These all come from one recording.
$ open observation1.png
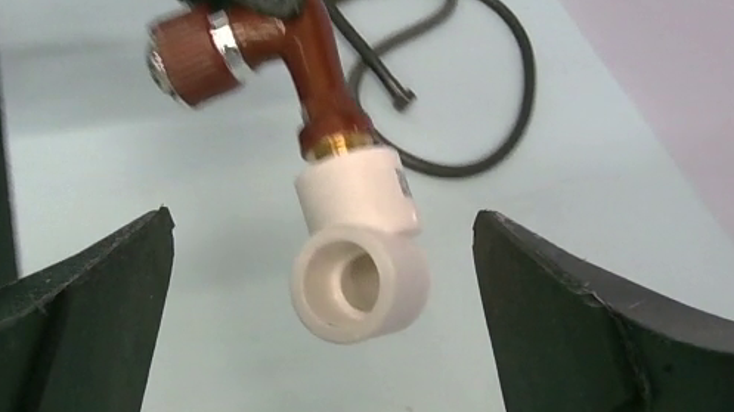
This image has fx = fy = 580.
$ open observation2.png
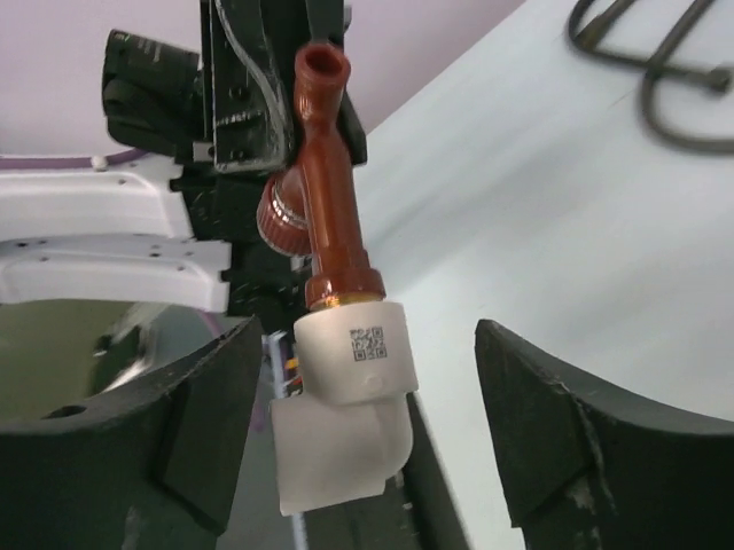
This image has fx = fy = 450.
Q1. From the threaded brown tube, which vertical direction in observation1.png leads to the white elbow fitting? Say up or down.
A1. Down.

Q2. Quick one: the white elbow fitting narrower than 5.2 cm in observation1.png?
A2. Yes.

